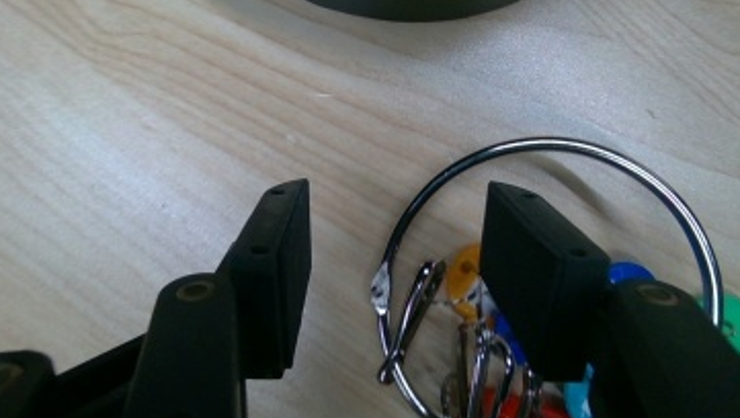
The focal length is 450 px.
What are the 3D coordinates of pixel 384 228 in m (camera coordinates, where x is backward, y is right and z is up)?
(-0.128, 0.004, -0.006)

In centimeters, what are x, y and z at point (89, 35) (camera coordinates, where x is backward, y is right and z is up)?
(-12.1, -7.9, 4.9)

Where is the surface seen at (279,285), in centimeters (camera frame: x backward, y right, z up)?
(-7.2, -1.5, -1.2)

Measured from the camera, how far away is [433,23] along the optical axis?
123 mm

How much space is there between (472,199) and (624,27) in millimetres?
64

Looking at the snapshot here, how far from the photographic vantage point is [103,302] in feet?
0.421

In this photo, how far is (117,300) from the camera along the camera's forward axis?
0.128 m

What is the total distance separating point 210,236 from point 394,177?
0.056 metres

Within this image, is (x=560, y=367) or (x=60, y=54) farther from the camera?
(x=60, y=54)

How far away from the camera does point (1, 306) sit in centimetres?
12.8

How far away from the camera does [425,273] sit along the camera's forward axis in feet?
0.420

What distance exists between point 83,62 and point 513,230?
123 mm

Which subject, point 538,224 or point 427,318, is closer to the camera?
point 538,224

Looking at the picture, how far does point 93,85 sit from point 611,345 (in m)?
0.138

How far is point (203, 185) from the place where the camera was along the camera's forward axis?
0.126 metres

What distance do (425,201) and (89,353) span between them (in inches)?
4.26

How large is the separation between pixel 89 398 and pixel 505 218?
0.248 ft

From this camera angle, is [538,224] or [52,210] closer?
[538,224]

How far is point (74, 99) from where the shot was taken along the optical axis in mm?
123

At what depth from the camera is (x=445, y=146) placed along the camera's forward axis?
126mm

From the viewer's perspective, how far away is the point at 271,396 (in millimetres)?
132
